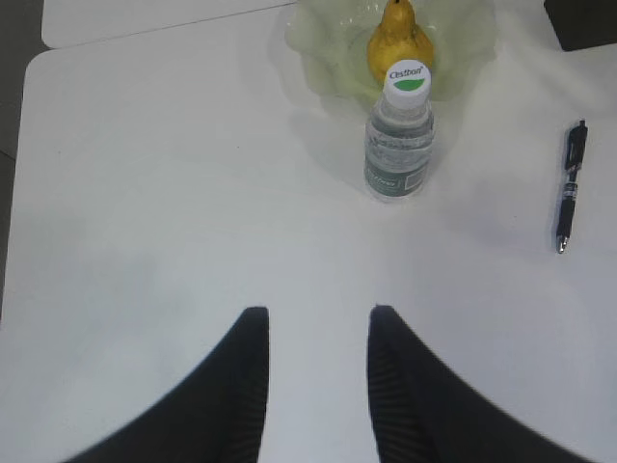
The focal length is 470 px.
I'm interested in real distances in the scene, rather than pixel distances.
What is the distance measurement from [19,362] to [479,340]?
445 mm

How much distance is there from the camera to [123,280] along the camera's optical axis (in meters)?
0.492

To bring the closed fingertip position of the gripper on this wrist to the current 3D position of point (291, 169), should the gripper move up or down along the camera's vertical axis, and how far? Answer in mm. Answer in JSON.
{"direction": "up", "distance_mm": 83}

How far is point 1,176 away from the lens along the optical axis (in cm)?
118.0

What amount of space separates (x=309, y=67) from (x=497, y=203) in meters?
0.241

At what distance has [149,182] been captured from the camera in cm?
52.9

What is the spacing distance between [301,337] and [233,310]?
0.072 meters

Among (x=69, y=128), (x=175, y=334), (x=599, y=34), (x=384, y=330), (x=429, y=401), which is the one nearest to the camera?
(x=429, y=401)

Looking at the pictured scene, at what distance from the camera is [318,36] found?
21.40 inches

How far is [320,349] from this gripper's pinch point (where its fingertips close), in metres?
0.336

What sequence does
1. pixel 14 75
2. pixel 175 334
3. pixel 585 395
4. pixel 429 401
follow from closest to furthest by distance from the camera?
pixel 429 401, pixel 585 395, pixel 175 334, pixel 14 75

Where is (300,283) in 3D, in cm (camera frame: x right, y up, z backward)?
(-0.8, -6.6, -46.8)

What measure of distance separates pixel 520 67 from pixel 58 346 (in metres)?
0.567

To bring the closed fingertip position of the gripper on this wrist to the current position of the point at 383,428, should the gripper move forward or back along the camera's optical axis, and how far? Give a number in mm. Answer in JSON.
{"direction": "back", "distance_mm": 19}

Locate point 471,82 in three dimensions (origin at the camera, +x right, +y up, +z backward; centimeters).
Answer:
(18.0, 14.8, -52.6)

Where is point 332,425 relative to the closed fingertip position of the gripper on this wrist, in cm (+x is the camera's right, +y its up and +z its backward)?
(1.9, -15.3, -30.0)

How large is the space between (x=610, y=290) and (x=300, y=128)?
1.120 feet

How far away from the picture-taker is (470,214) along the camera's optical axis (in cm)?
47.2

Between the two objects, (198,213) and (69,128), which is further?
(69,128)

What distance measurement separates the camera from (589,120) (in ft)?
1.618

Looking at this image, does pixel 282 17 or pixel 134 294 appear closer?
pixel 134 294

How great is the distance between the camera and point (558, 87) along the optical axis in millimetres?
511

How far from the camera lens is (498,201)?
0.474 m

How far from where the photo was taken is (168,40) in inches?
23.61

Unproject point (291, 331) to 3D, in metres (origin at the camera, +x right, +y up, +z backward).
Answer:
(-0.016, -0.110, -0.453)

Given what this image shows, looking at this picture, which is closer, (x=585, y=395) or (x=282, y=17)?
(x=585, y=395)

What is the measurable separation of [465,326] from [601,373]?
115mm
